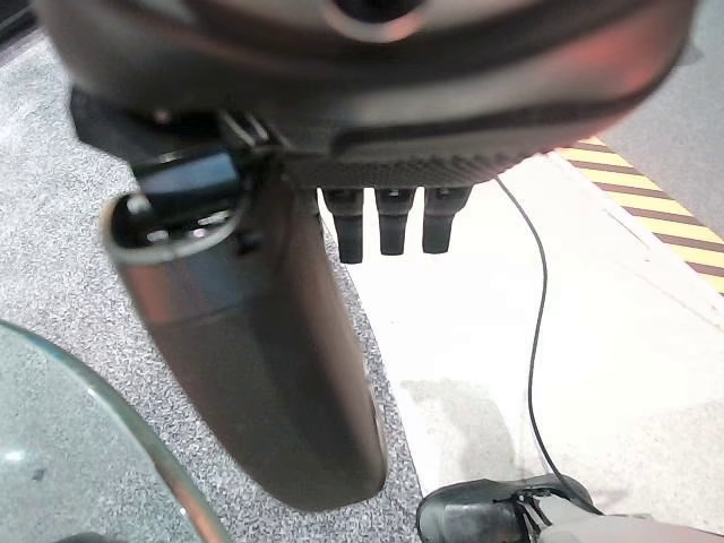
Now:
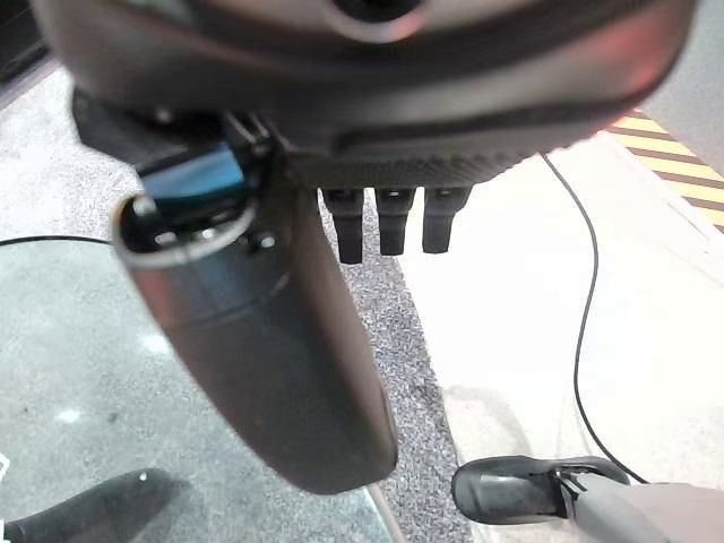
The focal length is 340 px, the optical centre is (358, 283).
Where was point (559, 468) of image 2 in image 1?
[522, 492]
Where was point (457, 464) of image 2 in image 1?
[421, 495]
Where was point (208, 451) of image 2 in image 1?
[149, 506]
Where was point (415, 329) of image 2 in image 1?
[373, 351]
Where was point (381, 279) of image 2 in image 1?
hidden
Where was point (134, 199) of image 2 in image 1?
on the gripper
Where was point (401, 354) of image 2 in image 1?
hidden
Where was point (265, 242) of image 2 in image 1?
moved
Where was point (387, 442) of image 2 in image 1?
on the gripper
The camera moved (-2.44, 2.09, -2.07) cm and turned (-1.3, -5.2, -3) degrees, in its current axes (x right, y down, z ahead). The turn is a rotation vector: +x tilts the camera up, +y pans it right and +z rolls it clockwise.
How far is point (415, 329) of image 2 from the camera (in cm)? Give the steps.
Same point in image 1: (373, 351)
Lens distortion: small
Without the rotation = (373, 351) rotated by (1.3, 5.2, 3) degrees = (401, 345)
Shift in y = 345 - 329 = 16 px
Pixels from centre = 345 - 283 = 62 px
Depth = (focal length * move down - pixels from centre * move ahead) / shift = (340 * 2.09 - 62 * (-2.07)) / 16 = (710.6 - (-128.34)) / 16 = 838.94 / 16 = 52.4 cm
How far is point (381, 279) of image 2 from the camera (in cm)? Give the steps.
Same point in image 1: hidden, so can't triangulate
Depth: about 55.1 cm
